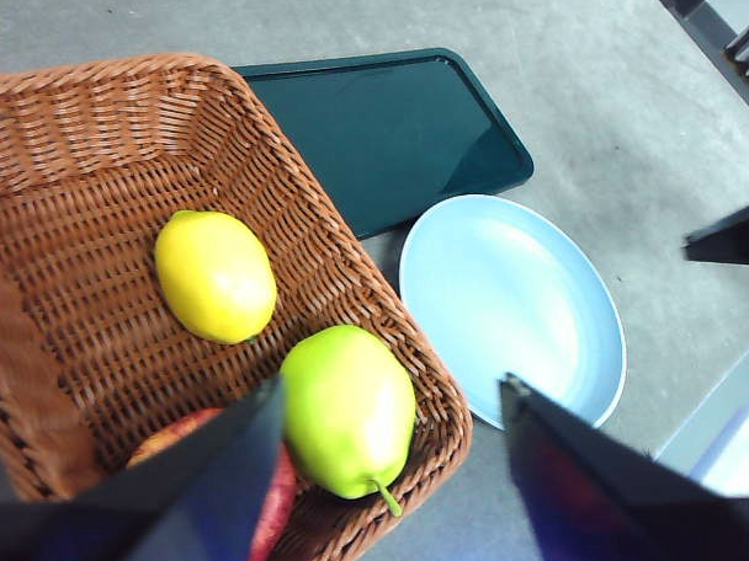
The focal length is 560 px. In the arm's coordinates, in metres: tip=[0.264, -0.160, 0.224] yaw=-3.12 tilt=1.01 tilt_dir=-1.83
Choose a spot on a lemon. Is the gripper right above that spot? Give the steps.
Lemon: at (214, 277)
Going straight down, the gripper lands at: (227, 550)
Gap right in the image ≈ -0.036 m
Gap up in the image ≈ 0.117 m
Image right, in the arm's axes = (cos(yaw), sin(yaw)) = (cos(-3.12), sin(-3.12)) = (-1.000, -0.022)
Image up, in the arm's axes = (-sin(yaw), cos(yaw)) = (0.022, -1.000)
Move = gap right × image right + gap up × image up = -0.036 × (-1.000, -0.022) + 0.117 × (0.022, -1.000) = (0.039, -0.116) m
Goal = tip + move = (0.264, -0.160) + (0.039, -0.116) = (0.303, -0.276) m
Distance to move = √(0.039² + (-0.116)²) = 0.122 m
Lined up (within 0.02 m)? 0.122 ≥ 0.02, so no
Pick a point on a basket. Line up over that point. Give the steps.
Basket: at (78, 119)
Going straight down, the gripper lands at: (227, 550)
Gap right in the image ≈ -0.126 m
Gap up in the image ≈ 0.212 m
Image right, in the arm's axes = (cos(yaw), sin(yaw)) = (cos(-3.12), sin(-3.12)) = (-1.000, -0.022)
Image up, in the arm's axes = (-sin(yaw), cos(yaw)) = (0.022, -1.000)
Move = gap right × image right + gap up × image up = -0.126 × (-1.000, -0.022) + 0.212 × (0.022, -1.000) = (0.131, -0.209) m
Goal = tip + move = (0.264, -0.160) + (0.131, -0.209) = (0.395, -0.369) m
Distance to move = √(0.131² + (-0.209)²) = 0.247 m
Lined up to begin with (within 0.02 m)? 0.247 ≥ 0.02, so no
